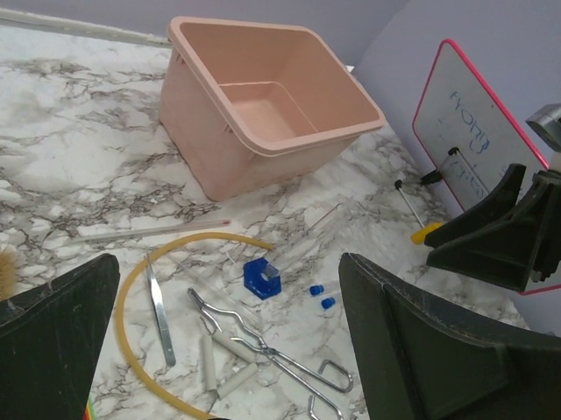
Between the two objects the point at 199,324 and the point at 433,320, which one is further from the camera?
the point at 199,324

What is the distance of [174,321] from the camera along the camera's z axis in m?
0.397

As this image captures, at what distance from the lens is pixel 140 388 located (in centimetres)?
34.4

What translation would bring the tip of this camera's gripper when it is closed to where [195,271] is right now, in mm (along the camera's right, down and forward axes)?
(-81, 52, 294)

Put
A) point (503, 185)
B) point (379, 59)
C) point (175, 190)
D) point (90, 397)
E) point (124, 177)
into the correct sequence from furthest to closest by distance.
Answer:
point (379, 59), point (175, 190), point (124, 177), point (503, 185), point (90, 397)

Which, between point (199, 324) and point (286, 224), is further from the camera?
point (286, 224)

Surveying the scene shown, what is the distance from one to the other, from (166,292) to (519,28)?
80.0 cm

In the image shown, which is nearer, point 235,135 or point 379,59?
point 235,135

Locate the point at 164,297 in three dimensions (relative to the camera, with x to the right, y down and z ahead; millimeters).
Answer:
(-127, 96, 405)

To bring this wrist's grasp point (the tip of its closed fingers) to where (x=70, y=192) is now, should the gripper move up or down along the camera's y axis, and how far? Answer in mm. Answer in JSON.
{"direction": "up", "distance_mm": 41}

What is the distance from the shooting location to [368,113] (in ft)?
1.964

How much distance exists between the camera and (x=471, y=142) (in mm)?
688

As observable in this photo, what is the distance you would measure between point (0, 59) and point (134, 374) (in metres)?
0.425

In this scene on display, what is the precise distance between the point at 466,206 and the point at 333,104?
38.3 centimetres

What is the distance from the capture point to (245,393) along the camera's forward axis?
1.302ft

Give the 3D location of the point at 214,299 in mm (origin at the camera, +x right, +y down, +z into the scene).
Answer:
(-78, 105, 436)

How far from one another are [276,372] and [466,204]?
57.2cm

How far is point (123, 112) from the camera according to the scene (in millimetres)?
514

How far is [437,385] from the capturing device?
0.258ft

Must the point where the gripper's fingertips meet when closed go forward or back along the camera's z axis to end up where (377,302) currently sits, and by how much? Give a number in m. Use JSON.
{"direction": "back", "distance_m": 0.036}

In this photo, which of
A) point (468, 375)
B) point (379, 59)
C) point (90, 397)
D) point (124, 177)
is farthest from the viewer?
point (379, 59)

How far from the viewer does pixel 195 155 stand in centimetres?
49.1

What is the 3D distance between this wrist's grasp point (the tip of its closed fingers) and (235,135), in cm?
28.2

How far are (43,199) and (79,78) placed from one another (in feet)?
0.689

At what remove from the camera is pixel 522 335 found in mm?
74

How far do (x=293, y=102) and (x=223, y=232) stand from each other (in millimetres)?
309

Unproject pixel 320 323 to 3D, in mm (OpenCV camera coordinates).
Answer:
(51, 149, 500)
